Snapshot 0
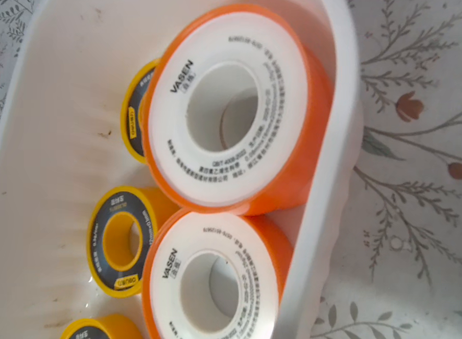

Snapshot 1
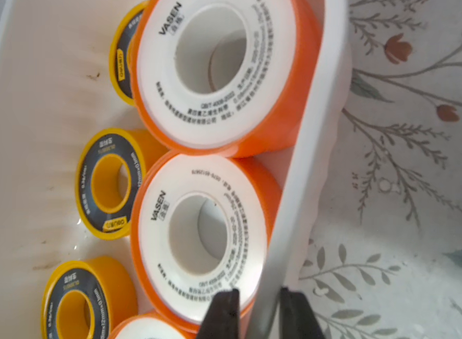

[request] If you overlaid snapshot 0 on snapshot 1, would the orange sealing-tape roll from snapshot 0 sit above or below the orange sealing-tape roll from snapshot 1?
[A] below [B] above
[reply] [A] below
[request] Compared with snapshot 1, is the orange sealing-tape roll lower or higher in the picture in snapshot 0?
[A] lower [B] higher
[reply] [A] lower
